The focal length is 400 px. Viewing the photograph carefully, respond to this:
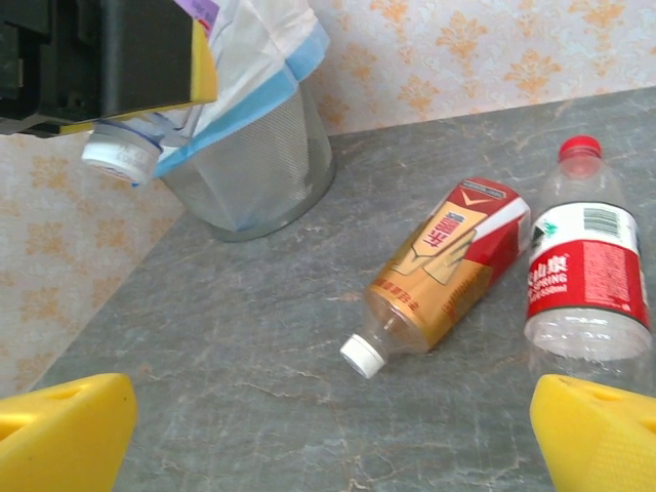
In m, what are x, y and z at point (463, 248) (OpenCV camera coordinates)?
(0.096, 0.004, 0.292)

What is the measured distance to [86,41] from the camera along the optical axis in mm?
145

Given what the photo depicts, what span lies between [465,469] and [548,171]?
11.52 inches

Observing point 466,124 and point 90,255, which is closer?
point 466,124

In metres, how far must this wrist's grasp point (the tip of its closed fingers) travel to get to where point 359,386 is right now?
0.23

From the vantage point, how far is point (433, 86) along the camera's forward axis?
21.12 inches

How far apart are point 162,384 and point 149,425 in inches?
1.63

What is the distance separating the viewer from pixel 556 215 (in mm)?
282

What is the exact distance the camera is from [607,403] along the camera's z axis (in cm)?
7.5

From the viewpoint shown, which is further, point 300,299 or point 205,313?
point 205,313

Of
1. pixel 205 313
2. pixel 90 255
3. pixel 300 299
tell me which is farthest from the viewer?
pixel 90 255

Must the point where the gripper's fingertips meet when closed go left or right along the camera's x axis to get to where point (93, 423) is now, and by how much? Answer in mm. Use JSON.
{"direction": "left", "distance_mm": 48}

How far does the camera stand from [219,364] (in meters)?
0.39

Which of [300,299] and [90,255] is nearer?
[300,299]

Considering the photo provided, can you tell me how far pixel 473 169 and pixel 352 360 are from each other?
27.3cm

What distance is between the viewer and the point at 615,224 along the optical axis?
0.856 ft

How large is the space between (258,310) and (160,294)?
0.577ft

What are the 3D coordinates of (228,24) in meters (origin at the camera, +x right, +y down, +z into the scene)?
(-0.091, -0.192, 0.349)

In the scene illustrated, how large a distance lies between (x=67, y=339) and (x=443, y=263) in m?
0.58

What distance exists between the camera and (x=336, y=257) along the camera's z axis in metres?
0.43

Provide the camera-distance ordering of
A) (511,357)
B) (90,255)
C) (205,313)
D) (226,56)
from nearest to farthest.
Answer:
(511,357) < (226,56) < (205,313) < (90,255)

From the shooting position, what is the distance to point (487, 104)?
20.52 inches

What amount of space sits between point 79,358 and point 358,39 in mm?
542

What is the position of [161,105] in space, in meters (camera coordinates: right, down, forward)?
(-0.070, -0.056, 0.163)

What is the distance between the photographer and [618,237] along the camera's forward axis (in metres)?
0.26

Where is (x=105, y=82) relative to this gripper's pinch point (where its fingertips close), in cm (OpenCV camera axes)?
(-8.6, -9.5, 5.6)

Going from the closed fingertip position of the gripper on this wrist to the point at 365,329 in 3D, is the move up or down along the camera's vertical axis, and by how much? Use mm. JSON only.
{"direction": "down", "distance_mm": 30}
